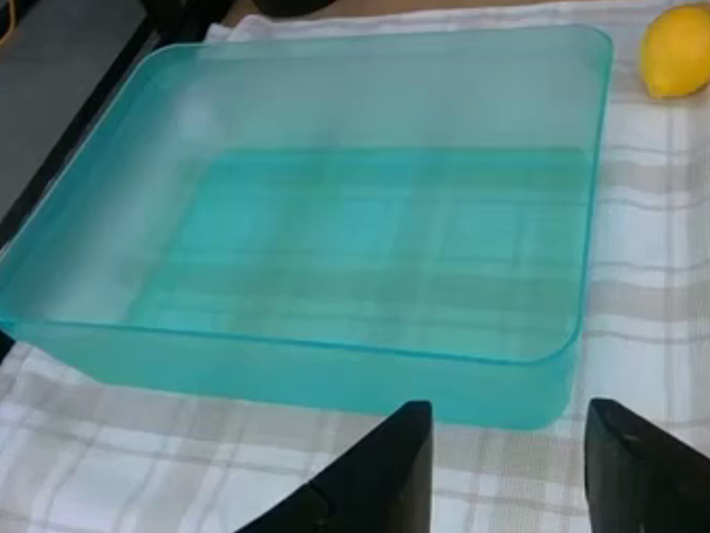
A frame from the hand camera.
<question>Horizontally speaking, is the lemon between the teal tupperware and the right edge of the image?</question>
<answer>yes</answer>
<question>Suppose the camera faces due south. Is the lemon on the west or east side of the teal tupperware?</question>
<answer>west</answer>
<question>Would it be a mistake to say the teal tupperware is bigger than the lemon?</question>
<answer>no</answer>
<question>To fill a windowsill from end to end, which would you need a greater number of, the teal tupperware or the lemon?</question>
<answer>the lemon</answer>
